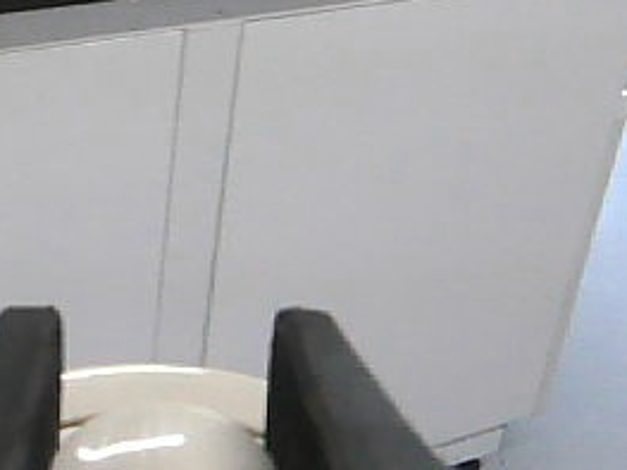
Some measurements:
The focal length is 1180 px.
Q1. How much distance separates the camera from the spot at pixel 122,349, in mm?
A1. about 1200 mm

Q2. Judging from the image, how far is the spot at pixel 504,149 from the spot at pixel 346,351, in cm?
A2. about 123.4 cm

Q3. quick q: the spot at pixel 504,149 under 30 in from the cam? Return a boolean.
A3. false

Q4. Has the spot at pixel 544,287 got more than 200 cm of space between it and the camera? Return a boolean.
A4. false

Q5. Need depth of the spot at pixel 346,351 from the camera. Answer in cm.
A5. about 11.3 cm

